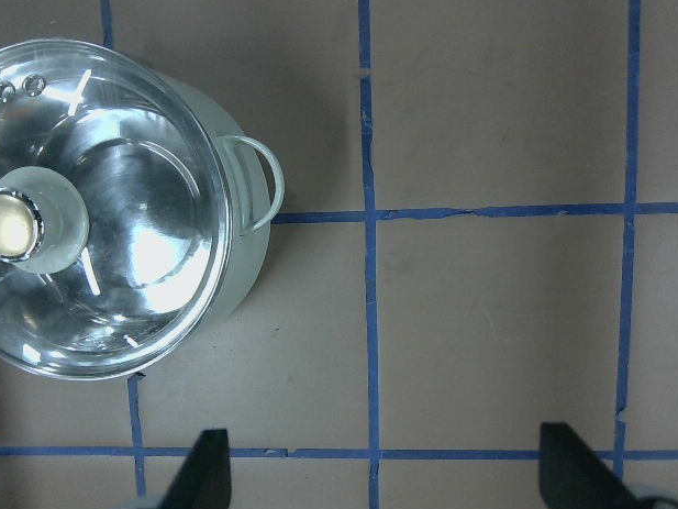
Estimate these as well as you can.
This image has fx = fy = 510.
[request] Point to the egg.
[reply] Not in this picture
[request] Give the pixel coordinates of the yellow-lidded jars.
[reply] Not in view
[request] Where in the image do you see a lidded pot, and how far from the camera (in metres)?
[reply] x=245, y=269, 0.42 m
